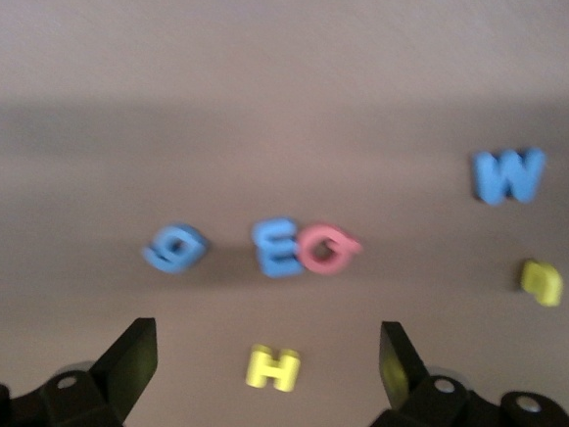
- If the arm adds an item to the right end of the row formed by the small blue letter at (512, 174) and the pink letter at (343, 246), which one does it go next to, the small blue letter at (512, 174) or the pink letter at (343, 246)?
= the small blue letter
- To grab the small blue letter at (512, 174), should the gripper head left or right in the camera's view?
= right
